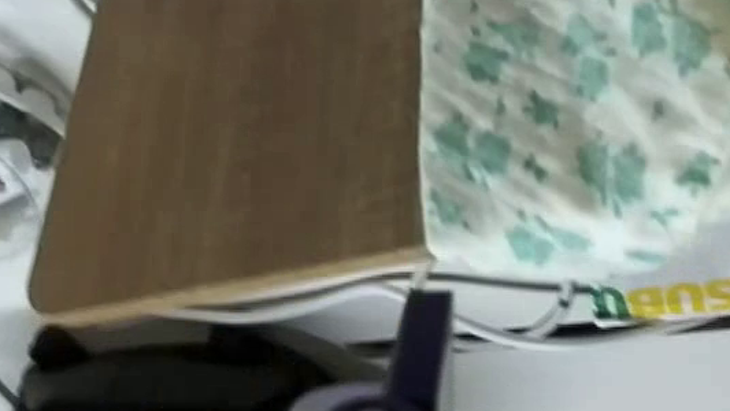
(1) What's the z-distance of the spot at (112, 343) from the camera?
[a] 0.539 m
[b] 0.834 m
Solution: b
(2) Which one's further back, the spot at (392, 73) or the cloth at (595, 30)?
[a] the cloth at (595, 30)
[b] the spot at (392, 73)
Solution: b
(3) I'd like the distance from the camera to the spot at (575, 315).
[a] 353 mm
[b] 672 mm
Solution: b
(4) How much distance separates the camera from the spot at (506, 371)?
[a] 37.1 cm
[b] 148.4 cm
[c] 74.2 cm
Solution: c
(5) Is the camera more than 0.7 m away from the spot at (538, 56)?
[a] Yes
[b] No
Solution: b
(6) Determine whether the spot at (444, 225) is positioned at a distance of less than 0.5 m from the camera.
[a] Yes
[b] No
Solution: a
